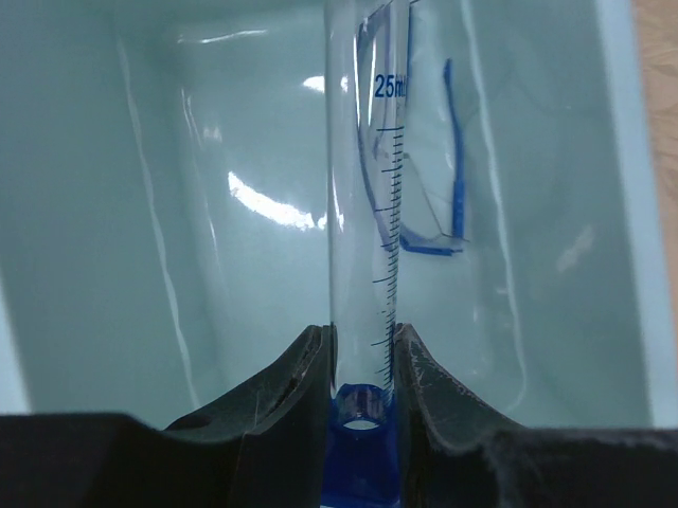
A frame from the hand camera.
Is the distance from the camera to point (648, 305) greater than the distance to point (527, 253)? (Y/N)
N
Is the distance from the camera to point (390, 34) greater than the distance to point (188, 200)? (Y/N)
N
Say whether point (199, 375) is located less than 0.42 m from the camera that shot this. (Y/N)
Y
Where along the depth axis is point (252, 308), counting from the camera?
0.285 m
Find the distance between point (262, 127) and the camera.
0.278 m
